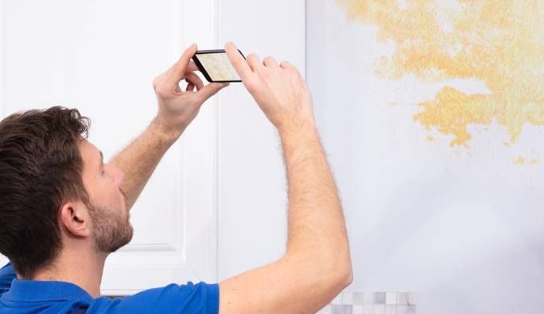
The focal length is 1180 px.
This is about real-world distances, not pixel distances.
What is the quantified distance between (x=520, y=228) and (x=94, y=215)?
86 cm

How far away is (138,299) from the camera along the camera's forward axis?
1.60 metres

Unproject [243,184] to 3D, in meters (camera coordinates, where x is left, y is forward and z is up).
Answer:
(0.05, 2.21, -0.05)

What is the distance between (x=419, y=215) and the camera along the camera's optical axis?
2.31m

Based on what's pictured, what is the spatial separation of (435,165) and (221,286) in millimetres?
820

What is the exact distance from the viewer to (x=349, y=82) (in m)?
2.39

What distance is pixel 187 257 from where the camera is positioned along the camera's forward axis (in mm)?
2171

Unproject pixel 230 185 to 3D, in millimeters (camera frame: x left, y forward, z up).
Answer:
(74, 2175, -52)

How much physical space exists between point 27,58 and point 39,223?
0.74 metres

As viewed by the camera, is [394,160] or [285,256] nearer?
[285,256]

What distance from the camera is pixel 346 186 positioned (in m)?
2.39

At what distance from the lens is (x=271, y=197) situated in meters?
2.28

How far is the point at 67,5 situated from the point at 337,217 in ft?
3.11

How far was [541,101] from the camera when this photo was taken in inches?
86.3

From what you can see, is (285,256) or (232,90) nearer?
(285,256)

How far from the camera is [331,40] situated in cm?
242

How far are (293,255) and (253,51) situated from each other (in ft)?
2.61

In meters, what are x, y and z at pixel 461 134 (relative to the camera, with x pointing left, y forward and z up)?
(-0.37, 2.27, 0.04)

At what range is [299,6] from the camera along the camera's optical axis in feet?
7.93

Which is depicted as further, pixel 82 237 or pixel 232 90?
pixel 232 90

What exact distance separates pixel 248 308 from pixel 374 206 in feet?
2.73
